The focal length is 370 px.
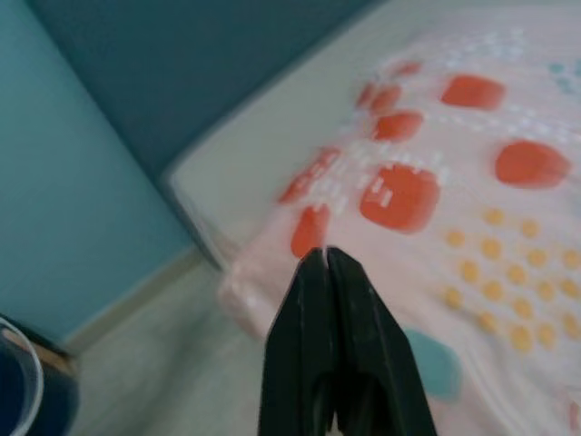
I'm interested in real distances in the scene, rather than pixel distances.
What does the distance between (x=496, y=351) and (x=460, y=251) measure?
73 millimetres

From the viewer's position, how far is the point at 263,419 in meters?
0.061

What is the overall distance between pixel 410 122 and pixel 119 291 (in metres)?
0.844

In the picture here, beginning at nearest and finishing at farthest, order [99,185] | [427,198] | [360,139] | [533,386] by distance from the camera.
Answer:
[533,386] < [427,198] < [360,139] < [99,185]

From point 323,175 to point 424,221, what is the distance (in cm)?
11.6

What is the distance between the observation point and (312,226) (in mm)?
346

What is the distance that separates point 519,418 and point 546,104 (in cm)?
27.9

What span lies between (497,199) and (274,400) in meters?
0.291

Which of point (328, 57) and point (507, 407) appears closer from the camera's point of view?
point (507, 407)

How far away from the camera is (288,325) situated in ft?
0.253

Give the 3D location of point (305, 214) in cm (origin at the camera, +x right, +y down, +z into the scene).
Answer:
(1.6, 0.3, 35.8)

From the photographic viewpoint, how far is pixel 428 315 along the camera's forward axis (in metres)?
0.272

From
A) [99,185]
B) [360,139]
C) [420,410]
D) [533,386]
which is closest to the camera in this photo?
[420,410]

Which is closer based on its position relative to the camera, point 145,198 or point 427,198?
point 427,198

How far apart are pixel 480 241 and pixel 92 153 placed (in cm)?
76.8

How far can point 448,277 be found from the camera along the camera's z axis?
27.6 centimetres

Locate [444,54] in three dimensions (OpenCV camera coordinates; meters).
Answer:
(0.194, -0.195, 0.454)

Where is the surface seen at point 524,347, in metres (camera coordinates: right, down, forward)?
(0.161, 0.093, 0.249)

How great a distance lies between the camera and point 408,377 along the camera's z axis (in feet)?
0.222

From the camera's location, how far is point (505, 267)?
0.882 ft

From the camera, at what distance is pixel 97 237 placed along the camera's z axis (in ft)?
2.770

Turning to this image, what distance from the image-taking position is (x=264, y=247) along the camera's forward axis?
1.243 ft

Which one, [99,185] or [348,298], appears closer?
[348,298]
